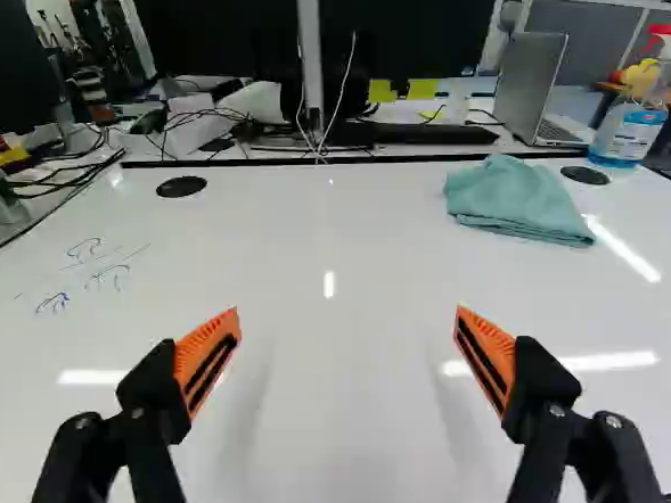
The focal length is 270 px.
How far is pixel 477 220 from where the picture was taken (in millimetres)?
412

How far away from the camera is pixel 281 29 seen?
1.957 ft

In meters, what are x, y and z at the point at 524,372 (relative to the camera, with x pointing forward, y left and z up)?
(0.111, -0.080, -0.051)

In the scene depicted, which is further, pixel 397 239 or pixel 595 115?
pixel 595 115

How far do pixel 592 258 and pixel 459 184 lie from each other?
0.222 m

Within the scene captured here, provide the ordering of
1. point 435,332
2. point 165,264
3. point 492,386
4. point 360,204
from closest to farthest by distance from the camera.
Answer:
1. point 492,386
2. point 435,332
3. point 165,264
4. point 360,204

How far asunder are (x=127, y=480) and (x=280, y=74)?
0.765m

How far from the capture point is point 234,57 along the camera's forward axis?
0.641 meters

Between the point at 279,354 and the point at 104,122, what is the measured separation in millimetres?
944

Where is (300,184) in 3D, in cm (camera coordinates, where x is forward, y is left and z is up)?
(53.4, 6.9, 13.0)

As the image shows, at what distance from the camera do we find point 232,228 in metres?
0.422

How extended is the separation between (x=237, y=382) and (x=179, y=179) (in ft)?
1.558

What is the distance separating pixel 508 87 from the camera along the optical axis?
78.2 cm

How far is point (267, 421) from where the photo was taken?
0.214 m

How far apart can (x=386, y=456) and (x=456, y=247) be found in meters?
0.280

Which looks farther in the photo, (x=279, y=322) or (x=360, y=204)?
(x=360, y=204)

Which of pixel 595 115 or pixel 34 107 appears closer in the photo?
pixel 34 107

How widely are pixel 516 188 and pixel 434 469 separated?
1.384 feet

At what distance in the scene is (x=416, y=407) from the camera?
220 mm

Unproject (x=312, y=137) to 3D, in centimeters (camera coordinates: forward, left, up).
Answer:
(66.2, 5.5, 27.7)

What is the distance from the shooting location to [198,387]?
0.442ft

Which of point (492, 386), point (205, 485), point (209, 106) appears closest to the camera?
point (492, 386)

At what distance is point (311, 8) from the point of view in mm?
508
